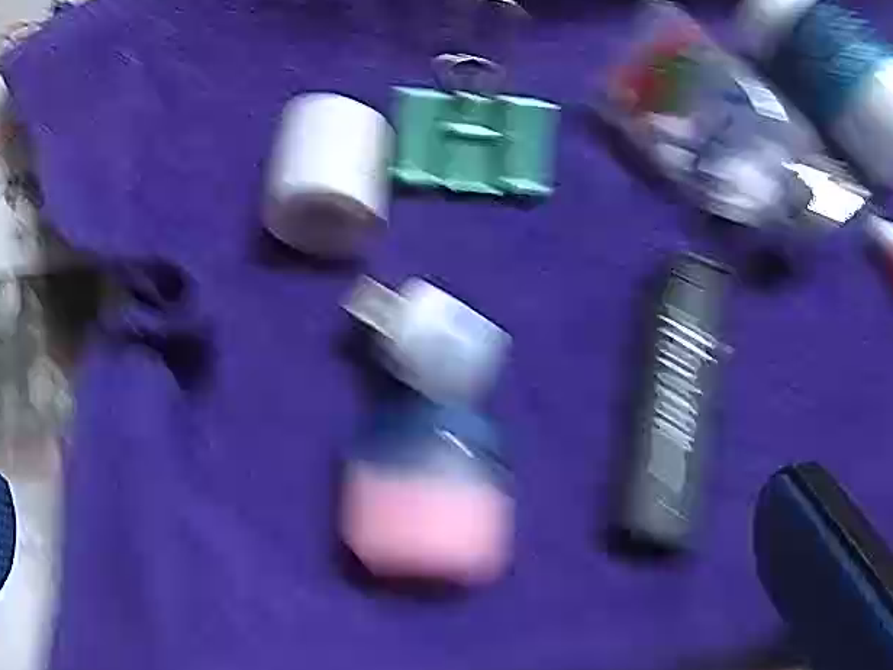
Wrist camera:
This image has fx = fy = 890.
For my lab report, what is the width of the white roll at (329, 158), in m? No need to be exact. ~0.03 m
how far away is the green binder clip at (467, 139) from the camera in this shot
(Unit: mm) ~241 mm
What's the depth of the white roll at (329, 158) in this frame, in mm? ~218 mm
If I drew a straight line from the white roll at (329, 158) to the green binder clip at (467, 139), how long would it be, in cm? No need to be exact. ~4 cm
